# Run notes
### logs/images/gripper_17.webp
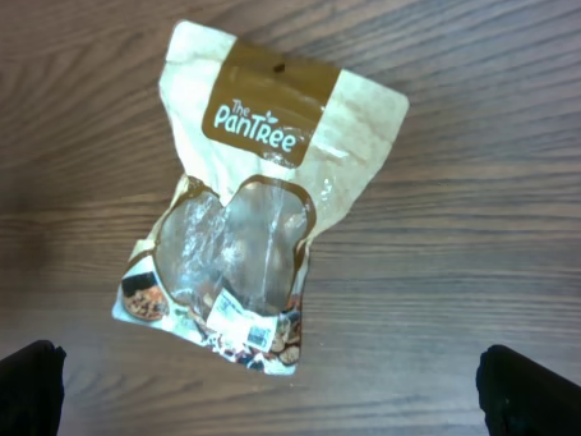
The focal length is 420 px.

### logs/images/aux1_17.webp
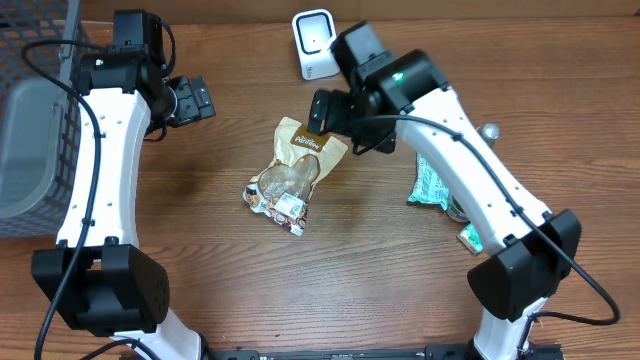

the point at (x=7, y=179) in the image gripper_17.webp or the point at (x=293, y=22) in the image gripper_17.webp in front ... The point at (x=293, y=22) in the image gripper_17.webp
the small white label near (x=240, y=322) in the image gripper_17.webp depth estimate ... 288mm
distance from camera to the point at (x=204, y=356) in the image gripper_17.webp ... 347mm
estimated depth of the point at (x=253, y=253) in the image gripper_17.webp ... 269mm
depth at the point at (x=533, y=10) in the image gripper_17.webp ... 222mm
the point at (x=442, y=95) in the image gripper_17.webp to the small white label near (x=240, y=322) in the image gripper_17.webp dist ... 196mm
